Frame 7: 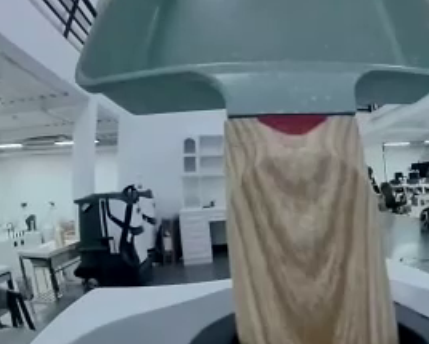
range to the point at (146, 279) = 2.92 m
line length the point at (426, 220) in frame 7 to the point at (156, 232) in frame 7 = 4.23 m
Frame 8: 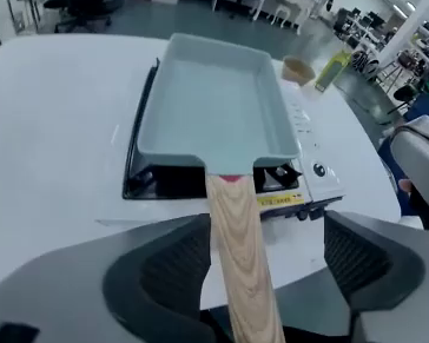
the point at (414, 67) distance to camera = 1.41 m
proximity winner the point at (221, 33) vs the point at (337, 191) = The point at (337, 191)
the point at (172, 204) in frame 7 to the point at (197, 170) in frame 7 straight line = 0.65 m
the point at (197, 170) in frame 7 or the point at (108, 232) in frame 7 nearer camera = The point at (108, 232) in frame 7
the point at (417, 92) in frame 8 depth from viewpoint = 0.94 m
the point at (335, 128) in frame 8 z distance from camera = 0.41 m
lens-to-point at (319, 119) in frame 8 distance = 0.41 m
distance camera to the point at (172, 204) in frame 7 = 3.96 m
